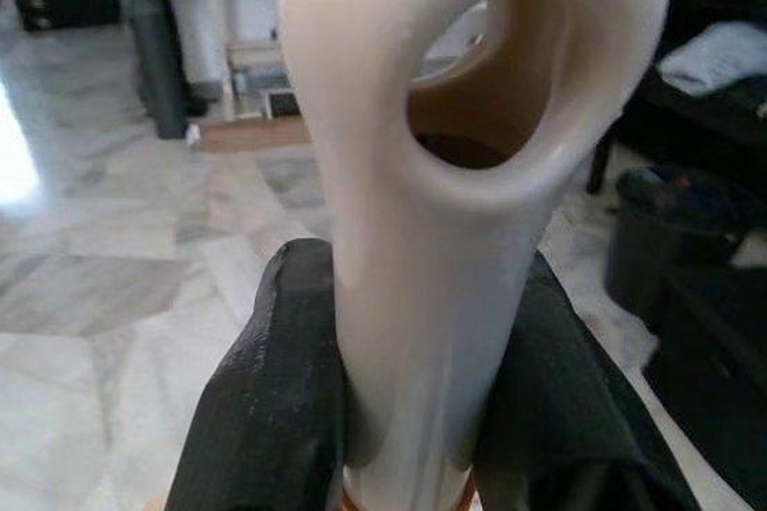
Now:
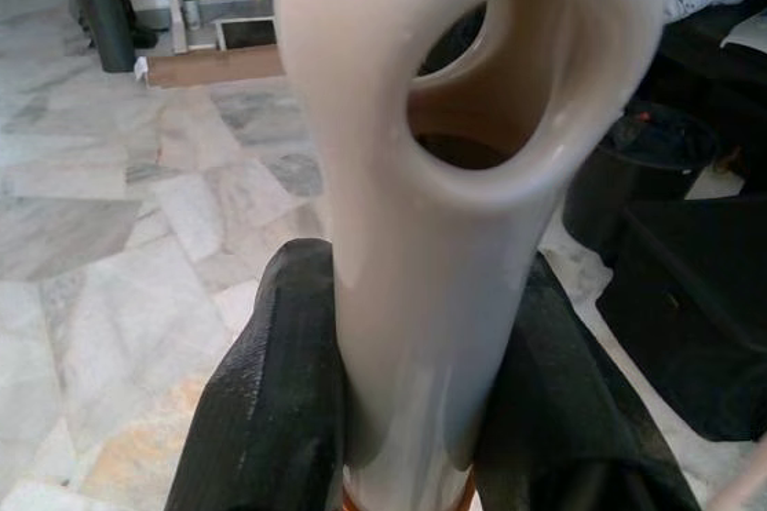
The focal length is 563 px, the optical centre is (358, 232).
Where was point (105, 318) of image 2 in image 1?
[151, 375]
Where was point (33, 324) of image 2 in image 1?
[84, 378]
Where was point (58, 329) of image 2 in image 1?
[107, 384]
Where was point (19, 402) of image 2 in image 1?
[67, 456]
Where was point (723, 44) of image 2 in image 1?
[762, 113]
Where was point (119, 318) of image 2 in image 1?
[164, 375]
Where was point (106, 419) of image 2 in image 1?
[149, 475]
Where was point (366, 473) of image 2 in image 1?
on the gripper
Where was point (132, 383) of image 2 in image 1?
[175, 440]
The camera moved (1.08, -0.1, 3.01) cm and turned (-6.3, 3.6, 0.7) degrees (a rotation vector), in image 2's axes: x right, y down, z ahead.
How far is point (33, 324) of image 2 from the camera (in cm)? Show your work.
In image 1: (84, 378)
Lens distortion: small
Without the rotation = (84, 378) rotated by (6.3, -3.6, -0.7) degrees = (47, 321)
Parallax in x = 47 - 33 = 14 px
Pixels from centre = 47 - 358 = -311 px
Depth = (focal length * move right - pixels from centre * move ahead) / parallax = (563 * 1.08 - (-311) * 3.01) / 14 = (608.04 - (-936.11)) / 14 = 1544.15 / 14 = 110.3 cm
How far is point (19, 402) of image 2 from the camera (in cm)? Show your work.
In image 1: (67, 456)
Lens distortion: small
Without the rotation = (67, 456) rotated by (6.3, -3.6, -0.7) degrees = (35, 397)
Parallax in x = 35 - 19 = 16 px
Pixels from centre = 35 - 358 = -323 px
Depth = (focal length * move right - pixels from centre * move ahead) / parallax = (563 * 1.08 - (-323) * 3.01) / 16 = (608.04 - (-972.23)) / 16 = 1580.27 / 16 = 98.8 cm
